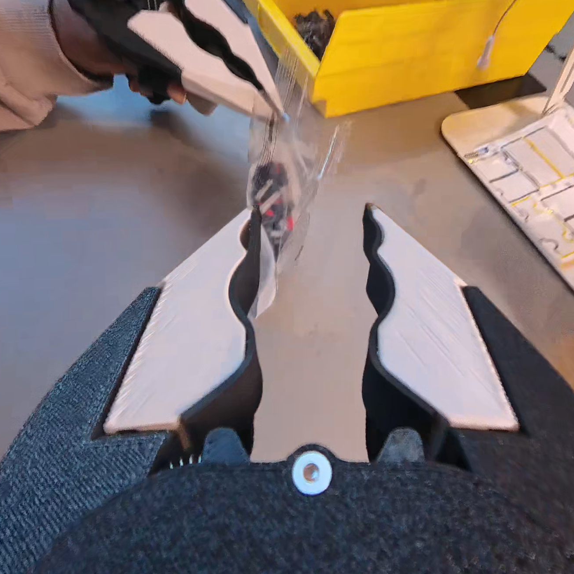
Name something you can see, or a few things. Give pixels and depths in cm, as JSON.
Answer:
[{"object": "bag", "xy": [287, 170], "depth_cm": 20.5}]

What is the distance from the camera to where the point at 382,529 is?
4.9 centimetres

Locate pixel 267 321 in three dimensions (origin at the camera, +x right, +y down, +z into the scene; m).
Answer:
(-0.012, 0.020, 0.237)

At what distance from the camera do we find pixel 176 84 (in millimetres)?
230

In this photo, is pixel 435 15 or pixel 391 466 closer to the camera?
pixel 391 466

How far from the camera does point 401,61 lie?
285 millimetres

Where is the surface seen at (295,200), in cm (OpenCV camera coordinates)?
(0.5, -5.3, 20.4)

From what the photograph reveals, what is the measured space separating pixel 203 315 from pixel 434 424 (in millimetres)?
55

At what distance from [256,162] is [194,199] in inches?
3.36

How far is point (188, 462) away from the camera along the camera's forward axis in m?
0.073

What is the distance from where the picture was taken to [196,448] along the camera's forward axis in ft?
0.235

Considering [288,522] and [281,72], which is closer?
[288,522]

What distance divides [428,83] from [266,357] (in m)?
0.309

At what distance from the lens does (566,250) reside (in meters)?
0.252

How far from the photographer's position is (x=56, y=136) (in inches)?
12.11

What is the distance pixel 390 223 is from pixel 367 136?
0.239m

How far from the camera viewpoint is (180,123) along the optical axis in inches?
12.52
